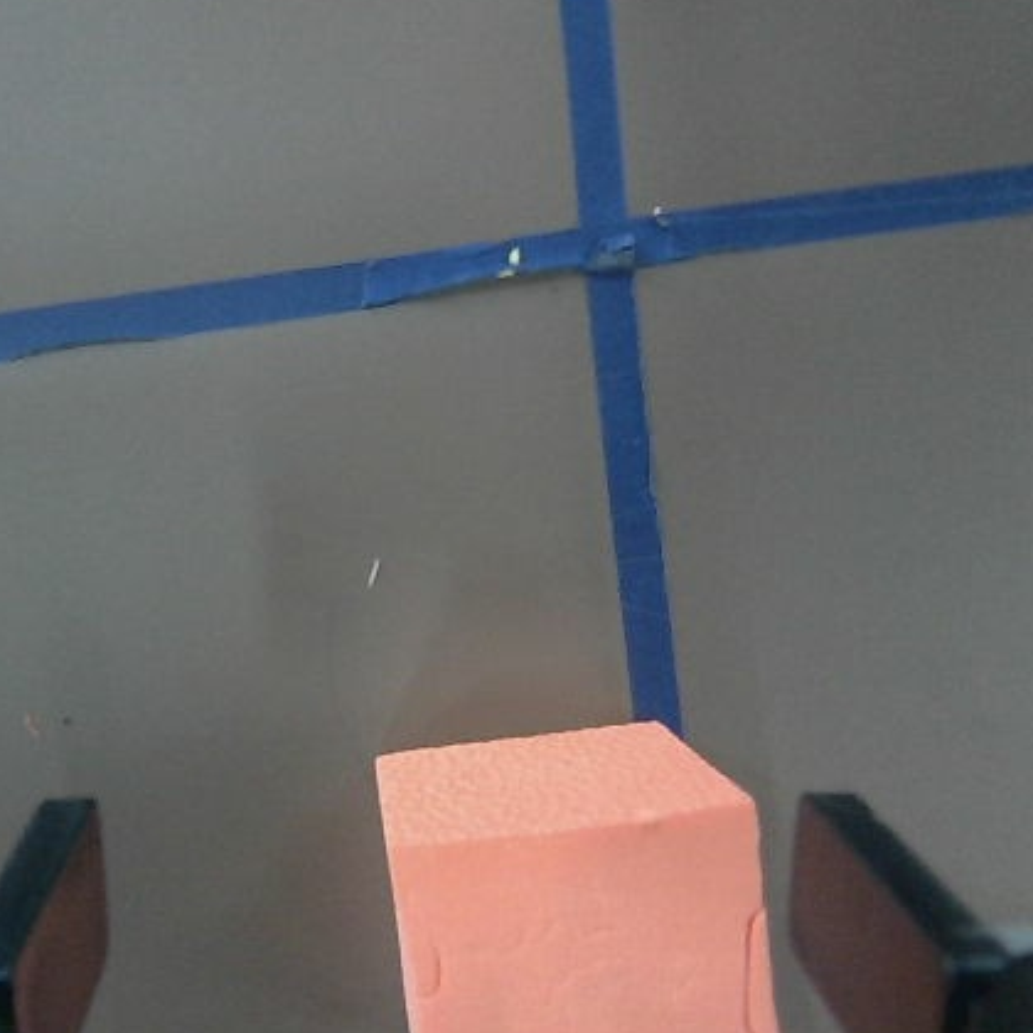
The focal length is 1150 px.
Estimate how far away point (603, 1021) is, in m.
0.181
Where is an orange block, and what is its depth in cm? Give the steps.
Position in the image: (574, 871)
Opposite edges: (405, 970), (764, 927)
Apparent span = sqrt((764 - 405)^2 + (970 - 927)^2) = 362 px
Physical span: about 5.7 cm
Depth = focal length * physical span / apparent span = 1150 * 5.7 / 362 = 18.1 cm
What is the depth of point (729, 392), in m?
0.235
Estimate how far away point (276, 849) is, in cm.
24.0
